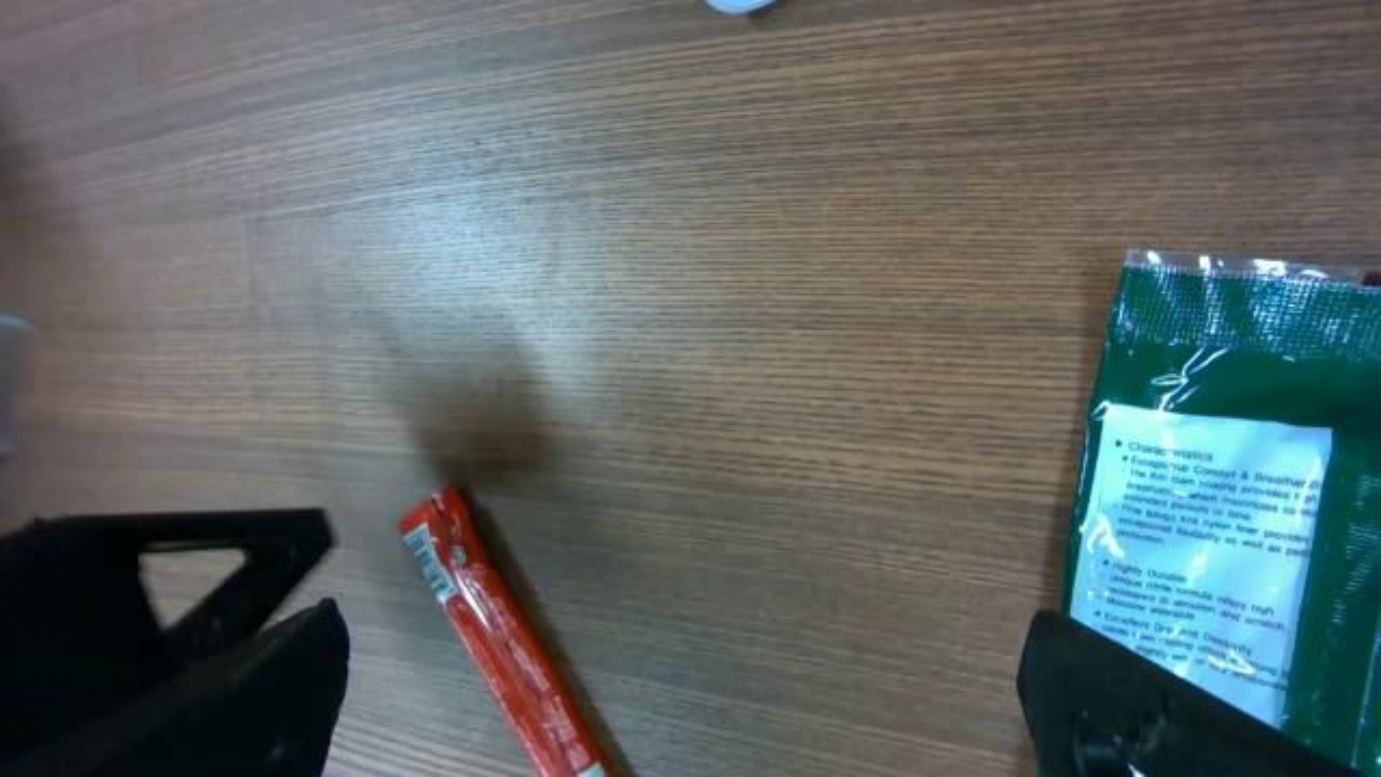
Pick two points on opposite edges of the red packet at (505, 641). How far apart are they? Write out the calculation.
Actual size ≈ 2.5 cm
Edges: (475, 658), (530, 628)
Size in the image = sqrt((530 - 475)^2 + (658 - 628)^2) = 63 px
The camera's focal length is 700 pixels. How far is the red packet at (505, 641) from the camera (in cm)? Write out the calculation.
Distance = focal length * actual size / size in the image = 700 * 2.5 / 63 = 27.8 cm
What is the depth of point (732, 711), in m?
0.25
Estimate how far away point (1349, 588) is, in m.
0.18
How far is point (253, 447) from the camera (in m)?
0.32
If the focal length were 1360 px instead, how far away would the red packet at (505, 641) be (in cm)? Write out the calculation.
Distance = focal length * actual size / size in the image = 1360 * 2.5 / 63 = 54.0 cm
